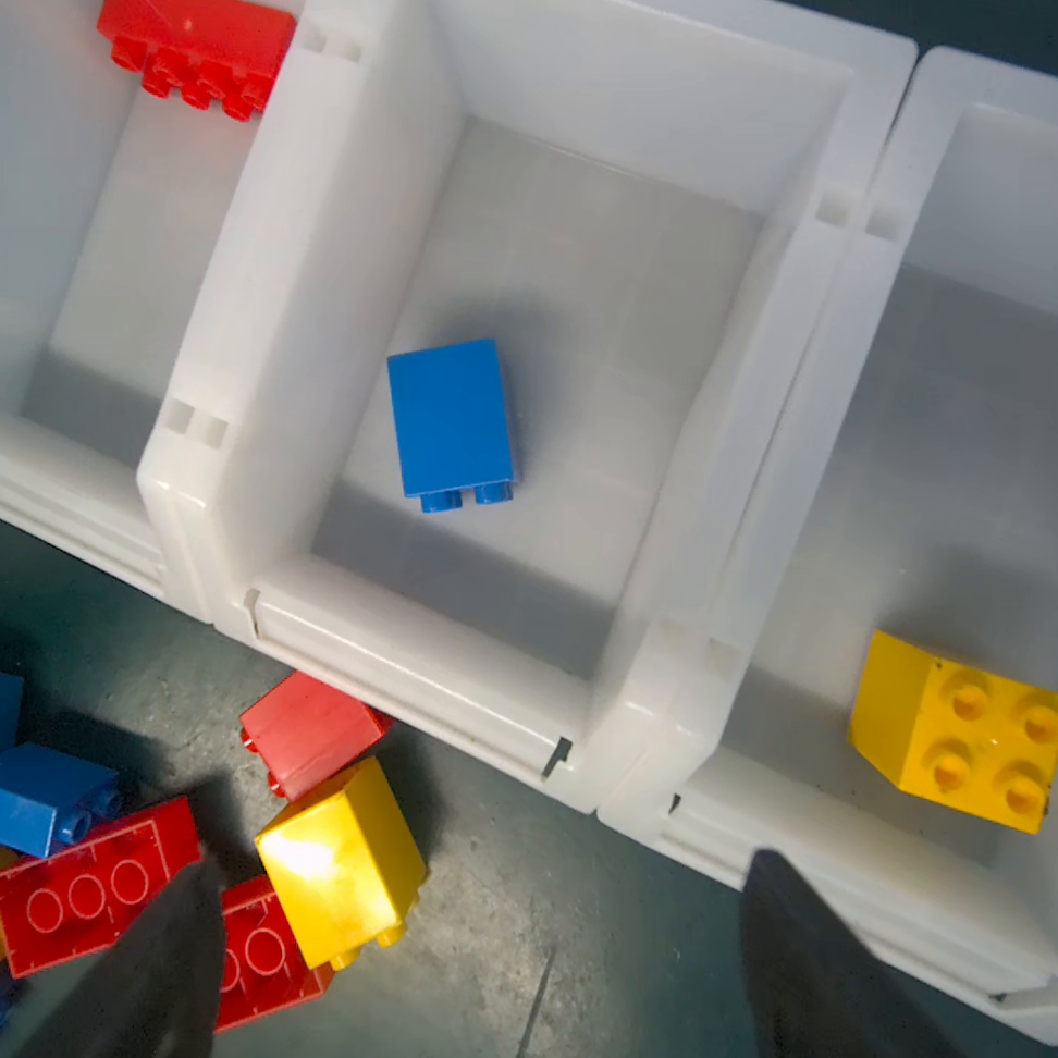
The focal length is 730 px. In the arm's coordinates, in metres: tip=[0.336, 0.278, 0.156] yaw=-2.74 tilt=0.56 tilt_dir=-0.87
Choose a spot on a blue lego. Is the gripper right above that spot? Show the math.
Blue lego: at (442, 388)
Spot straight below the gripper: (523, 721)
Error right in the picture ≈ -0.023 m
Error up in the picture ≈ 0.085 m
Picture right, in the arm's axes = (cos(yaw), sin(yaw)) = (cos(-2.74), sin(-2.74)) = (-0.920, -0.391)
Picture up, in the arm's axes = (-sin(yaw), cos(yaw)) = (0.391, -0.920)
Move = error right × picture right + error up × picture up = -0.023 × (-0.920, -0.391) + 0.085 × (0.391, -0.920) = (0.054, -0.069) m
Goal = tip + move = (0.336, 0.278) + (0.054, -0.069) = (0.390, 0.209) m
Length of the move = √(0.054² + (-0.069)²) = 0.088 m
Lined up (within 0.02 m)? 0.088 ≥ 0.02, so no
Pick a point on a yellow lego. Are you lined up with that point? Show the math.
Yellow lego: at (957, 733)
Spot straight below the gripper: (523, 721)
Error right in the picture ≈ 0.105 m
Error up in the picture ≈ 0.000 m
Picture right, in the arm's axes = (cos(yaw), sin(yaw)) = (cos(-2.74), sin(-2.74)) = (-0.920, -0.391)
Picture up, in the arm's axes = (-sin(yaw), cos(yaw)) = (0.391, -0.920)
Move = error right × picture right + error up × picture up = 0.105 × (-0.920, -0.391) + 0.000 × (0.391, -0.920) = (-0.097, -0.041) m
Goal = tip + move = (0.336, 0.278) + (-0.097, -0.041) = (0.239, 0.237) m
Length of the move = √((-0.097)² + (-0.041)²) = 0.105 m
Lined up (within 0.02 m)? 0.105 ≥ 0.02, so no
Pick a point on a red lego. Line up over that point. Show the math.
Red lego: at (203, 44)
Spot straight below the gripper: (523, 721)
Error right in the picture ≈ -0.098 m
Error up in the picture ≈ 0.187 m
Picture right, in the arm's axes = (cos(yaw), sin(yaw)) = (cos(-2.74), sin(-2.74)) = (-0.920, -0.391)
Picture up, in the arm's axes = (-sin(yaw), cos(yaw)) = (0.391, -0.920)
Move = error right × picture right + error up × picture up = -0.098 × (-0.920, -0.391) + 0.187 × (0.391, -0.920) = (0.163, -0.134) m
Goal = tip + move = (0.336, 0.278) + (0.163, -0.134) = (0.499, 0.144) m
Length of the move = √(0.163² + (-0.134)²) = 0.211 m
Lined up before moving (within 0.02 m)? 0.211 ≥ 0.02, so no
